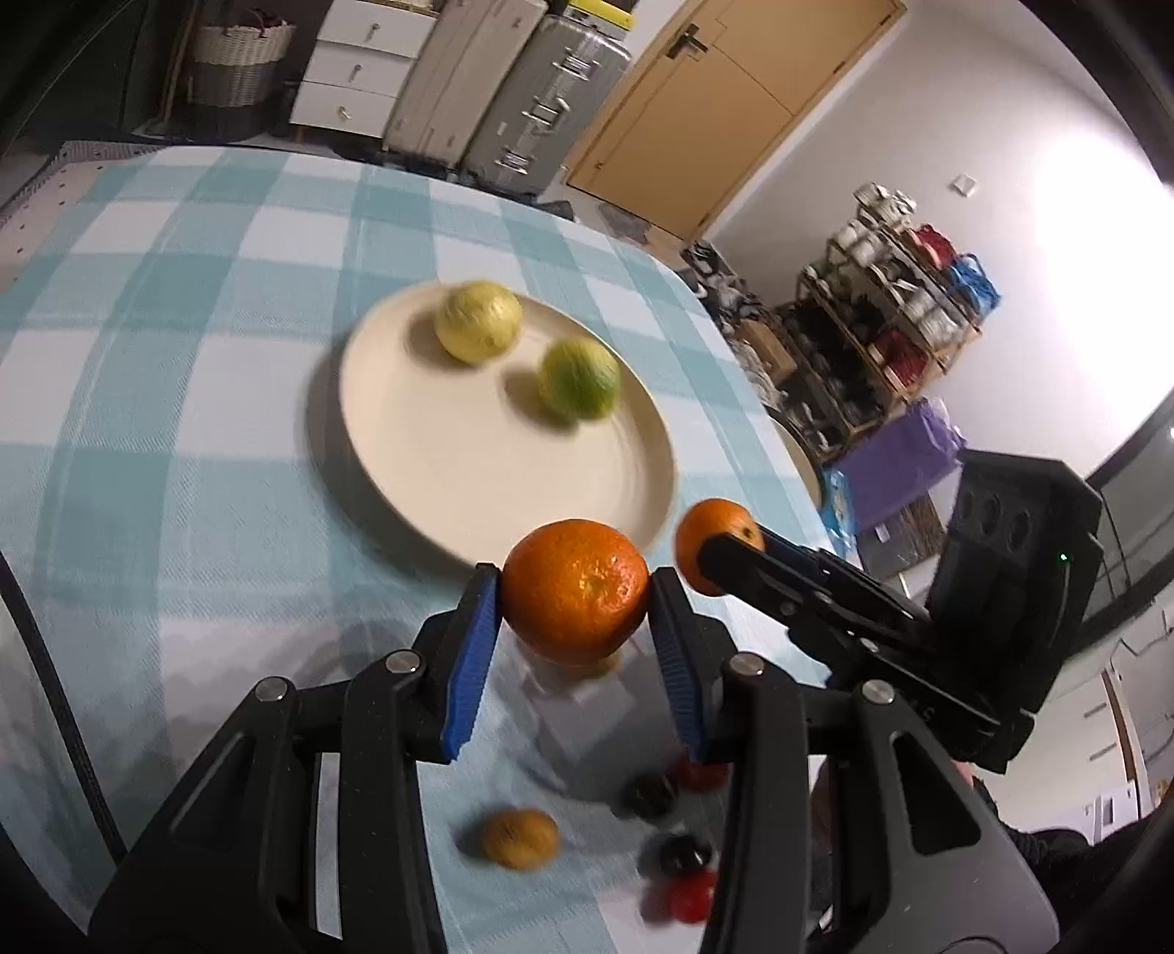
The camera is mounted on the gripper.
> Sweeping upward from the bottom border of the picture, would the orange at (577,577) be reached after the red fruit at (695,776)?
yes
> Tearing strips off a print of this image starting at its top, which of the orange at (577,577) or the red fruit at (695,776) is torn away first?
the orange
